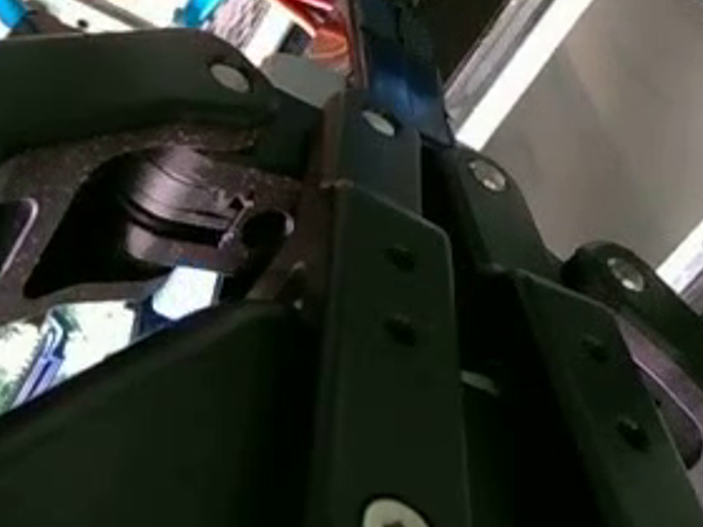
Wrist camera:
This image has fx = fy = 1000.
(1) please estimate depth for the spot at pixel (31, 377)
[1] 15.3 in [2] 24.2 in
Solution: [1]
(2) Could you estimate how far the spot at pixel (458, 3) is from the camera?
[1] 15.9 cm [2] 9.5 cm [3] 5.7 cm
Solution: [1]
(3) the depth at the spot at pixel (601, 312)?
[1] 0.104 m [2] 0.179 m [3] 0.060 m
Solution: [1]
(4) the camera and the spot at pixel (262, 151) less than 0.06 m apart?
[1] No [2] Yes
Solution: [1]
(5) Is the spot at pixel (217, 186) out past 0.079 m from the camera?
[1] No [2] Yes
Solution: [2]
